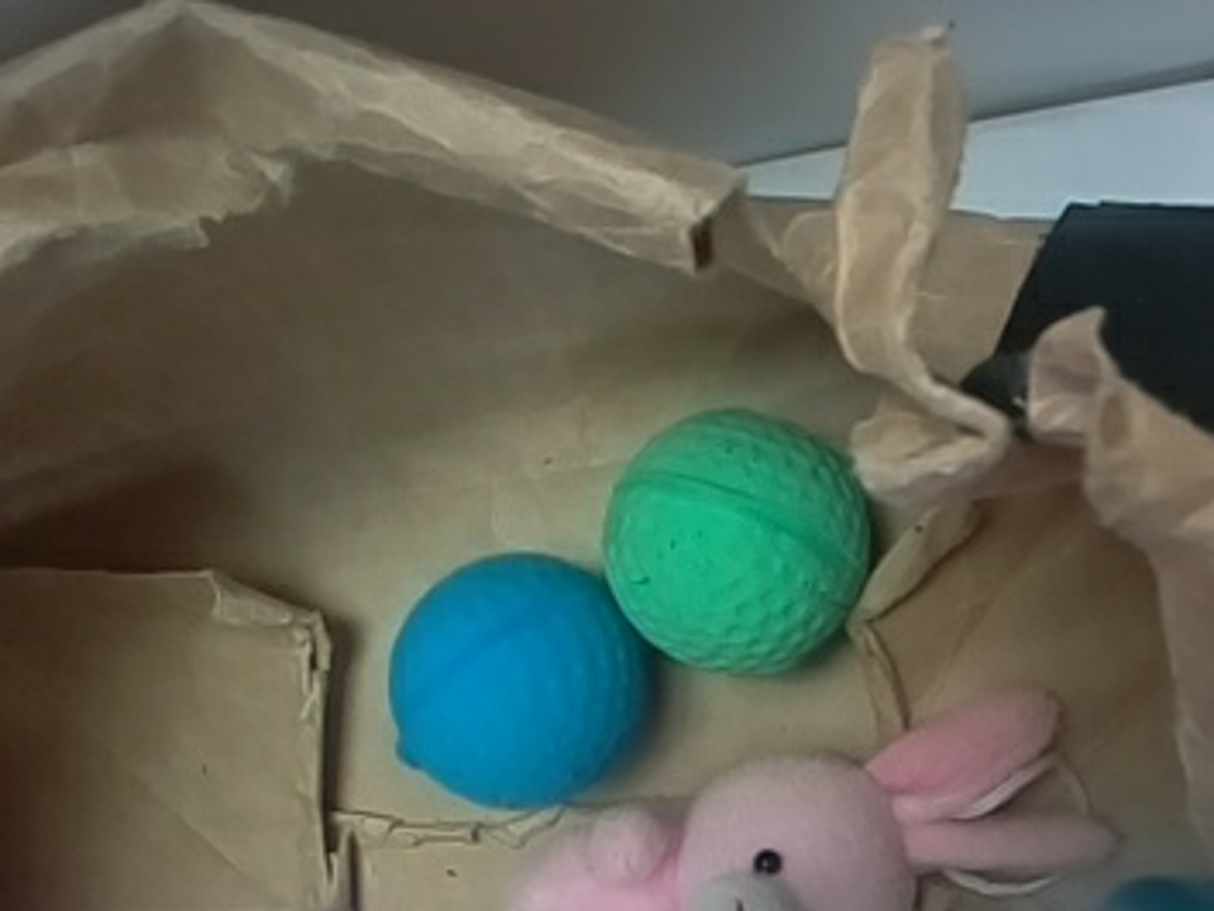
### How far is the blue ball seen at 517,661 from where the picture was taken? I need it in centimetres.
About 16.6 centimetres

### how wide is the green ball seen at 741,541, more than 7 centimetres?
No

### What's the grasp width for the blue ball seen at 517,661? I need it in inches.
About 1.6 inches

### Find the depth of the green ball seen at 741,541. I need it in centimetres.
About 15.7 centimetres

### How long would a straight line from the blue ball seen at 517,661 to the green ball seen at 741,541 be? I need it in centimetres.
About 3.8 centimetres

